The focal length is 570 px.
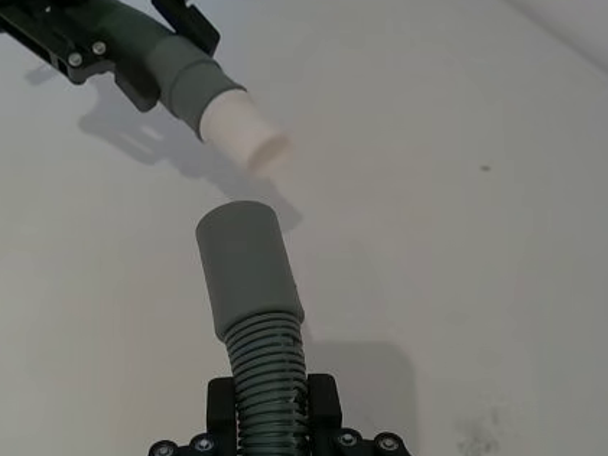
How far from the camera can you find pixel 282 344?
0.495 ft

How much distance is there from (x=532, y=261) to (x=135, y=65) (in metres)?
0.221

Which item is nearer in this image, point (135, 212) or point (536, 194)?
point (135, 212)

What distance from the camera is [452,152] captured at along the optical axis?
0.358m

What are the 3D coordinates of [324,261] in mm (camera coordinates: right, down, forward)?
(10, 17, 287)

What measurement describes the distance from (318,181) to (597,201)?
16.3 cm

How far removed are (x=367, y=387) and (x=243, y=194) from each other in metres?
0.123

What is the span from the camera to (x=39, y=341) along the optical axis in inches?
9.36

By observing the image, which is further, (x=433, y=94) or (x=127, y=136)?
(x=433, y=94)

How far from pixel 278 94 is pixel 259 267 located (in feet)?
0.771

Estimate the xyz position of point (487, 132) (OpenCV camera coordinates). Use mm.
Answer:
(114, -60, 375)

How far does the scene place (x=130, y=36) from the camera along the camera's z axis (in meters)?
0.208

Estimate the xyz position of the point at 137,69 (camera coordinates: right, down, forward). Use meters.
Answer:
(-0.061, -0.058, 0.207)

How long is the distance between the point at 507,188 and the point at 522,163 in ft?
0.088

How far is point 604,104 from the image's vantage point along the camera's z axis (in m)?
0.412

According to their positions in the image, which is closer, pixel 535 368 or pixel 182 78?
pixel 182 78

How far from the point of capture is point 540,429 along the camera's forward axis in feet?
0.808

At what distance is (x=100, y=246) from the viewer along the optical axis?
0.273 metres

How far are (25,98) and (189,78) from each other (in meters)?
0.185

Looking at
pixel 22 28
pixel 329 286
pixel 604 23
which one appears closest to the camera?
pixel 22 28

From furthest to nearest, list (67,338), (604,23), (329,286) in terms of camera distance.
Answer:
(604,23)
(329,286)
(67,338)

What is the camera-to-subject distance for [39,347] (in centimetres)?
23.6

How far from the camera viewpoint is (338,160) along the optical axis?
1.111 feet
